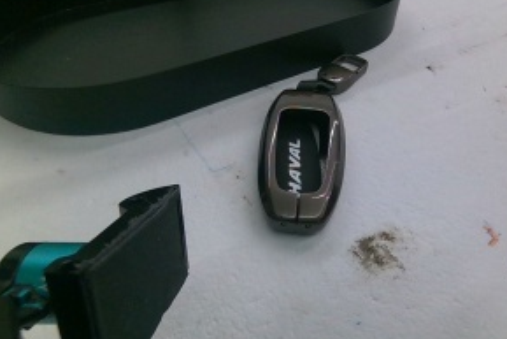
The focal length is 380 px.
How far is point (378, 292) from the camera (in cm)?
15.5
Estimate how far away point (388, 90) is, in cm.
24.6
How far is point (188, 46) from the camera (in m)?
0.262
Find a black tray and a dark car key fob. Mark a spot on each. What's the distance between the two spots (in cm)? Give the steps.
Black tray: pixel (92, 53), depth ≈ 24.9 cm
Dark car key fob: pixel (302, 137), depth ≈ 19.6 cm
Difference across the image ≈ 15.4 cm
Depth difference = 24.9 − 19.6 = 5.3 cm
Distance = √(difference across the image² + depth difference²) = √(15.4² + 5.3²) = 16.3 cm
